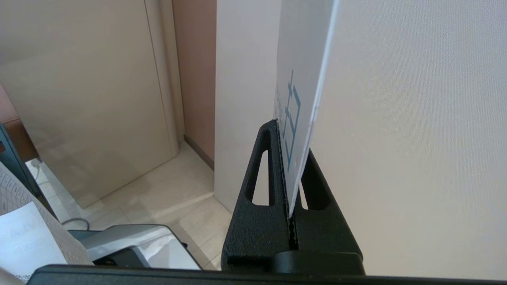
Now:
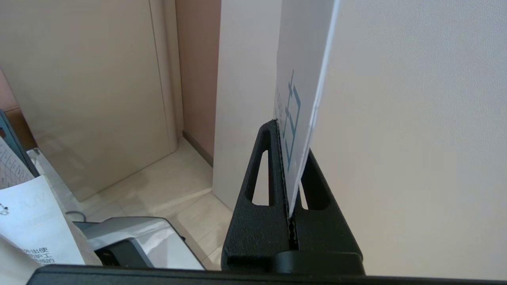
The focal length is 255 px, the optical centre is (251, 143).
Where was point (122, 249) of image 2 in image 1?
[124, 257]
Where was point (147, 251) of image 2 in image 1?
[148, 259]
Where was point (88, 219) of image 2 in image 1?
[91, 226]
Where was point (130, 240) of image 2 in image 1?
[131, 248]
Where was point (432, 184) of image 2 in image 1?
[434, 192]
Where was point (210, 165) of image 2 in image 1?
[212, 169]
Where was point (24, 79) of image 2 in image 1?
[23, 90]
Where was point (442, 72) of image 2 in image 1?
[441, 80]
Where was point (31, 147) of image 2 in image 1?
[32, 157]
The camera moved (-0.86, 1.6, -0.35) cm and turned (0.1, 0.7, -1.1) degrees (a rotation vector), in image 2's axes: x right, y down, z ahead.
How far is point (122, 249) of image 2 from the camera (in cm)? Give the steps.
In image 1: (124, 257)
Lens distortion: small
Corrected for the turn = (124, 257) rotated by (-0.1, -0.7, 1.1) degrees = (118, 256)
Disparity in y = 256 − 249 = 7 px, too small to triangulate
Depth by eye ≈ 61.7 cm
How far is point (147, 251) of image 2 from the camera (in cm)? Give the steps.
In image 1: (148, 259)
Lens distortion: small
Corrected for the turn = (148, 259) rotated by (-0.1, -0.7, 1.1) degrees = (142, 258)
Disparity in y = 258 − 251 = 7 px, too small to triangulate
Depth by eye ≈ 62.0 cm
